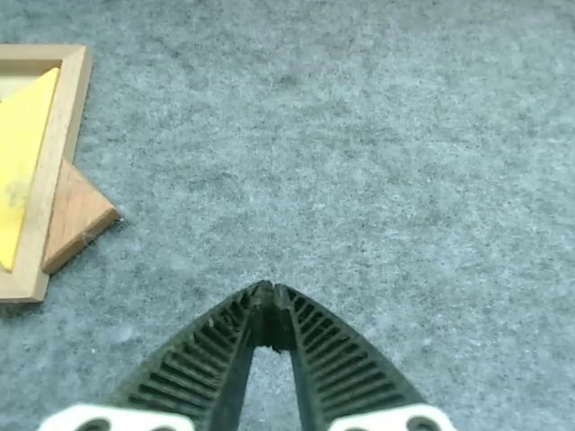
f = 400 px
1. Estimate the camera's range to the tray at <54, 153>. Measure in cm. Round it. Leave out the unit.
17
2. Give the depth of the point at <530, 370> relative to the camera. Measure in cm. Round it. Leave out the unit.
16
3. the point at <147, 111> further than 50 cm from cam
no
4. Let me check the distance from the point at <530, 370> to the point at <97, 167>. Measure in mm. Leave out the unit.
196
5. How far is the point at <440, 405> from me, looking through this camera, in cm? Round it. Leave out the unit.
15
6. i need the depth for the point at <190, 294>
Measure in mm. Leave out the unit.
159
